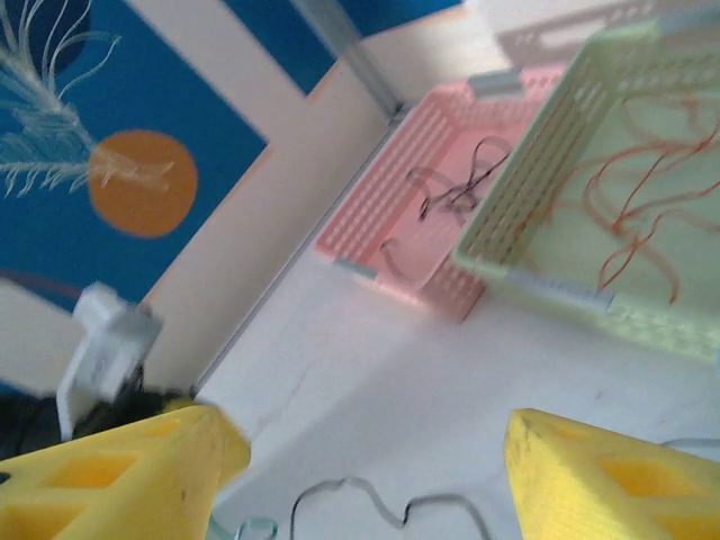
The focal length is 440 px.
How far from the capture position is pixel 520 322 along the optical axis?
40.5 cm

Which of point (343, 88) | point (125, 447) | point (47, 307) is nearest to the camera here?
point (125, 447)

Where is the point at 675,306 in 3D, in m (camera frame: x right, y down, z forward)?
(0.237, 0.027, 0.326)

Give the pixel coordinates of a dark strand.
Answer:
(386, 513)

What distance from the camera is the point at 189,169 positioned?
27.88 inches

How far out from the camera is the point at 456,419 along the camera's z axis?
0.389 meters

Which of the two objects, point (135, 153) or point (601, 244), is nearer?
point (601, 244)

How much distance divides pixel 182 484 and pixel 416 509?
339 mm

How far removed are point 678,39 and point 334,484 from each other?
0.524 meters

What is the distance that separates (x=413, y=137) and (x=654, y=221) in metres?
0.328

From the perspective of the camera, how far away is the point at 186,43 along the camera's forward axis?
2.190ft

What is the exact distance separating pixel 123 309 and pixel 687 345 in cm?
35.6

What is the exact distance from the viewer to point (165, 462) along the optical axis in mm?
70

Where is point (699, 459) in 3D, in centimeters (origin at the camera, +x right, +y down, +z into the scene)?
(5.5, 3.0, 7.0)

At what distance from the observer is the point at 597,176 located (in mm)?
439

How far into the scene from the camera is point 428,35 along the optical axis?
680 millimetres

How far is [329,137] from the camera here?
2.734 feet

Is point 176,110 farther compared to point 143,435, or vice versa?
point 176,110
